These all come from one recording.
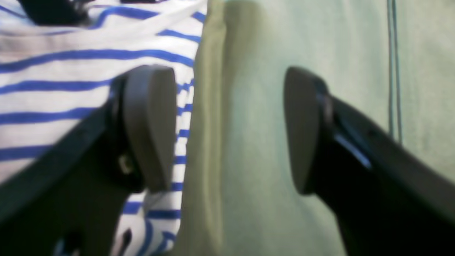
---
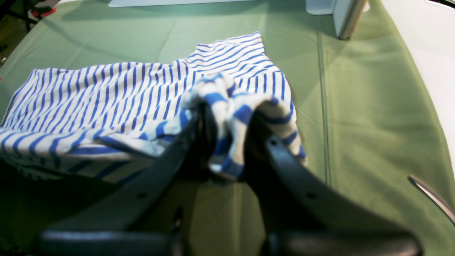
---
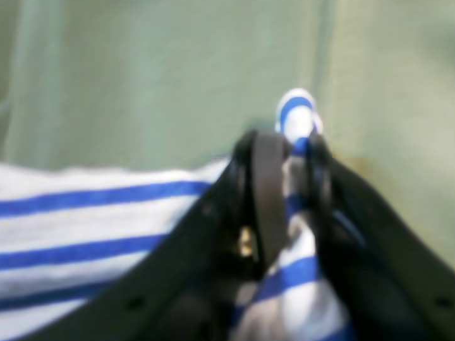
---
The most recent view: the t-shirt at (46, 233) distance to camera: 0.13 metres.
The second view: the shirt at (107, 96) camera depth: 0.39 metres.
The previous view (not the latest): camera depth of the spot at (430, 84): 0.32 metres.
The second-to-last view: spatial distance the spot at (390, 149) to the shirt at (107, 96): 0.50 metres.
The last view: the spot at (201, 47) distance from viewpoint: 0.15 metres.
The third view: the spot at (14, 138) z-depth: 0.16 metres.
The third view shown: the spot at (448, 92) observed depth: 0.12 metres.
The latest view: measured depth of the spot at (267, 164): 0.10 metres.
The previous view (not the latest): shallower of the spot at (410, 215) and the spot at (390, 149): The spot at (410, 215).
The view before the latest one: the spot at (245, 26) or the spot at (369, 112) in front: The spot at (369, 112).
